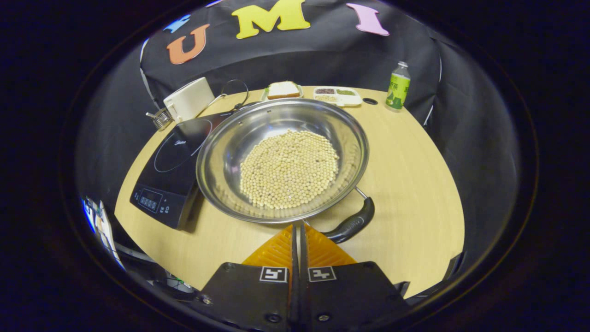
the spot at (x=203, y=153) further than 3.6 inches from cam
Yes.

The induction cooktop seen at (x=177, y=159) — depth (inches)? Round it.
~10 inches.

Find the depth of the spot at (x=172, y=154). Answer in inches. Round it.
~10 inches.

